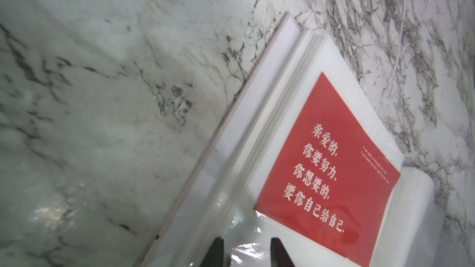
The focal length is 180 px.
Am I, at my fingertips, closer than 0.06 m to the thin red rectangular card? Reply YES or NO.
NO
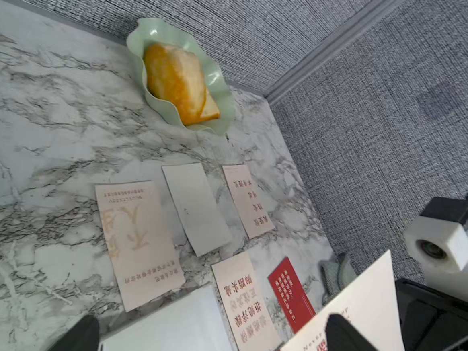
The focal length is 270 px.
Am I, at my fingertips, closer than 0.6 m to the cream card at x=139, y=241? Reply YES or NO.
YES
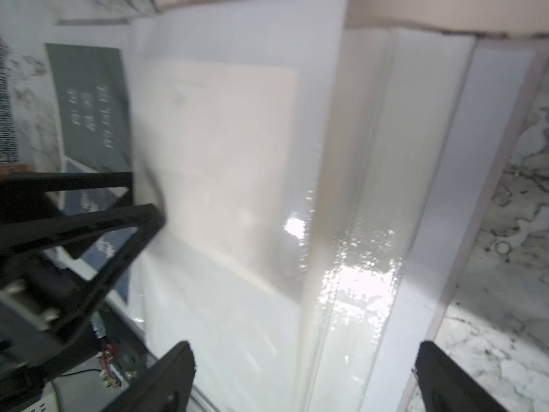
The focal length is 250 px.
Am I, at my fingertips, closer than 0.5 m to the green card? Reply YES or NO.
YES
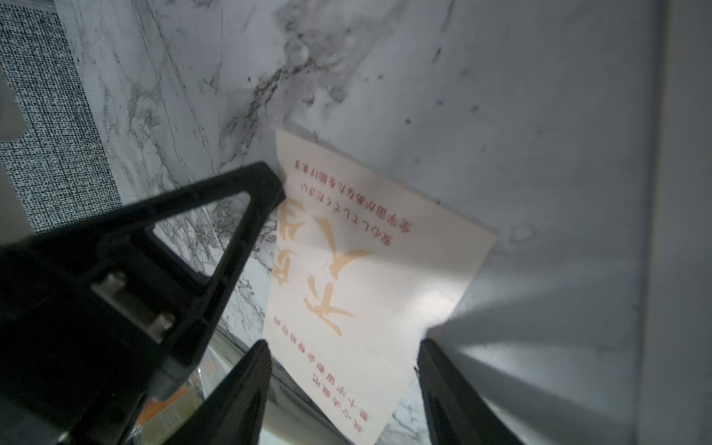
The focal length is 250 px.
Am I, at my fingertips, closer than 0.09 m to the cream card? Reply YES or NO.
YES
